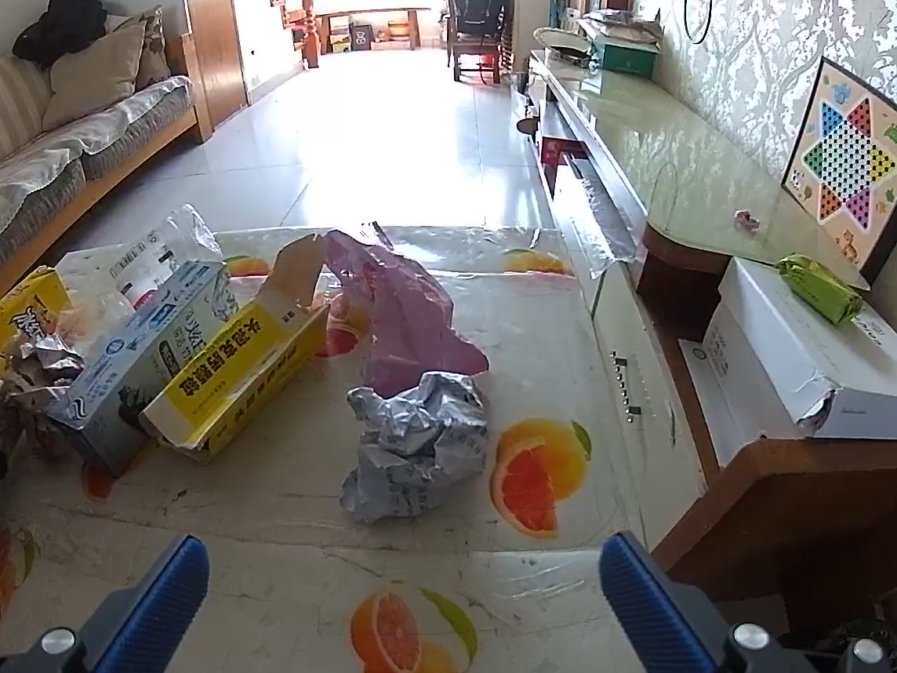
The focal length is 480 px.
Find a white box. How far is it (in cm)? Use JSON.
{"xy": [817, 364], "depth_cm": 32.1}
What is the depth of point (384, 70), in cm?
285.6
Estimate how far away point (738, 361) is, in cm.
45.4
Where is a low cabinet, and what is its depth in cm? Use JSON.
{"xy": [684, 168], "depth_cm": 64.9}
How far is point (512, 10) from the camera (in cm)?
215.2
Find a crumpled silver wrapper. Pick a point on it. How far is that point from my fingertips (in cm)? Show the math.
Where the fingertips would meet: at (409, 533), depth: about 12.9 cm
Crumpled silver wrapper: at (417, 450), depth: about 21.0 cm
Ahead = object depth - fingertip depth = 21.0 - 12.9 = 8.1 cm
Right of the fingertips: about 0.4 cm
Down from the fingertips: about -1.5 cm
Straight-line distance = sqrt(ahead^2 + right^2 + down^2) = sqrt(8.1^2 + 0.4^2 + (-1.5)^2) = 8.2 cm
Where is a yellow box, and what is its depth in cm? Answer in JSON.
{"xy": [245, 380], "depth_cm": 25.5}
